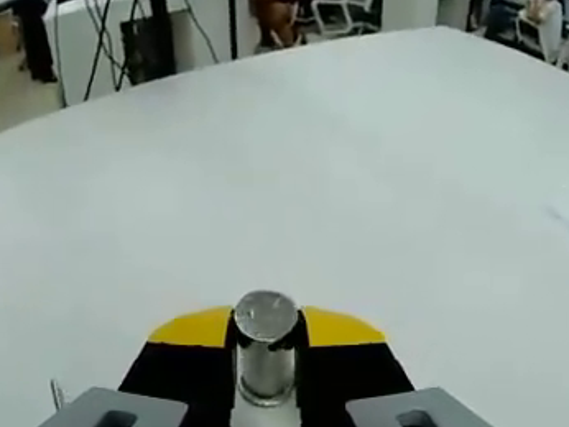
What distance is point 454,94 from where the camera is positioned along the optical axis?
15.57 inches

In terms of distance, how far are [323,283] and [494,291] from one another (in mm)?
105

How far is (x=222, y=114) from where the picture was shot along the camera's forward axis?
0.34 m

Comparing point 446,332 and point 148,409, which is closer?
point 148,409

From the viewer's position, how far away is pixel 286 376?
12.9 centimetres

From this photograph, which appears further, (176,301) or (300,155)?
(300,155)

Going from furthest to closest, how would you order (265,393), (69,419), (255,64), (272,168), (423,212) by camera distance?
(255,64), (272,168), (423,212), (265,393), (69,419)

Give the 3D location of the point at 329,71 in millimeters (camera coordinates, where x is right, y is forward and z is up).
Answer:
(65, 442, 190)

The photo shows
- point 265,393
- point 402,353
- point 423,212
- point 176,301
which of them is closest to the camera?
point 265,393

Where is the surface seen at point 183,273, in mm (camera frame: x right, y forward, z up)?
(-56, 192, -35)

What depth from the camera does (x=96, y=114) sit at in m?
0.34

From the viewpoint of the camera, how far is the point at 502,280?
0.605ft

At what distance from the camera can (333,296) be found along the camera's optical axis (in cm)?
18.3

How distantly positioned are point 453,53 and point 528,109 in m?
0.24

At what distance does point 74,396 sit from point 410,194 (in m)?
0.25

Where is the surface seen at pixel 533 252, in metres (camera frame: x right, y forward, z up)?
(0.175, 0.199, -0.035)

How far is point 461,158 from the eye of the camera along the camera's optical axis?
28.3 centimetres

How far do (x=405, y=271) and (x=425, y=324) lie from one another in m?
0.04

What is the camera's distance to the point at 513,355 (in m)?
0.15

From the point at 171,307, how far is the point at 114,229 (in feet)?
0.25

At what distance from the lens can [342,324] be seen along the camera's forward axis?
0.11 m

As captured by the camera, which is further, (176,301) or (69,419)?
(176,301)

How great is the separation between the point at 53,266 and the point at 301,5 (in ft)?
7.42
